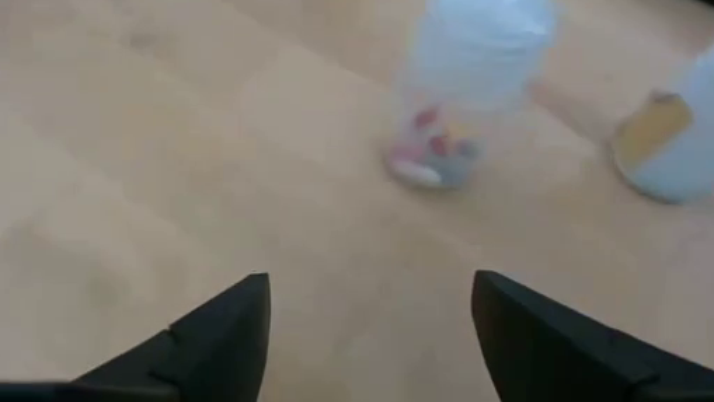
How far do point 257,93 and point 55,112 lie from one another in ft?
0.239

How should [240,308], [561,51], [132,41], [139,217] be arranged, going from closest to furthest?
[240,308] → [139,217] → [132,41] → [561,51]

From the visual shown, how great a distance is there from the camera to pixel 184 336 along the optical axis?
0.228 feet

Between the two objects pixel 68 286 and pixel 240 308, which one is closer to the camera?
pixel 240 308

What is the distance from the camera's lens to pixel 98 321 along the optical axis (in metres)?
0.119

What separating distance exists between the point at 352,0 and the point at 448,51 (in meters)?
0.112

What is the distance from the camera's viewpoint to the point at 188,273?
0.426 ft

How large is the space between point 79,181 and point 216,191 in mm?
45

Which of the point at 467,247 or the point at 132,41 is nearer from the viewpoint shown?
the point at 467,247

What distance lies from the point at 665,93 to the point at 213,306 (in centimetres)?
15.0

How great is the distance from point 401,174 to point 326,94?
0.046m

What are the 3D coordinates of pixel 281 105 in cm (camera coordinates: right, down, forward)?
(-2.9, -3.6, 17.0)

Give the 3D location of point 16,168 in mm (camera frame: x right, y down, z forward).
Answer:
(-113, -11, 143)

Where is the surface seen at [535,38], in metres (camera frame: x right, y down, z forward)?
(0.043, -0.039, 0.114)

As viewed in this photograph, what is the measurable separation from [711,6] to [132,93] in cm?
27.1

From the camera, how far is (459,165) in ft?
0.485

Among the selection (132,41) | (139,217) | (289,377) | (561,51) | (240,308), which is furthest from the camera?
(561,51)

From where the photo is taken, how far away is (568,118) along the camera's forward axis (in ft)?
0.597

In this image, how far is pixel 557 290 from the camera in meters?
0.141

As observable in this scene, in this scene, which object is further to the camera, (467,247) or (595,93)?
(595,93)

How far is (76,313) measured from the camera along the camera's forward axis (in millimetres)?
120

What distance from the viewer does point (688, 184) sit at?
0.158 m

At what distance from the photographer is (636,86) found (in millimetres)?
197
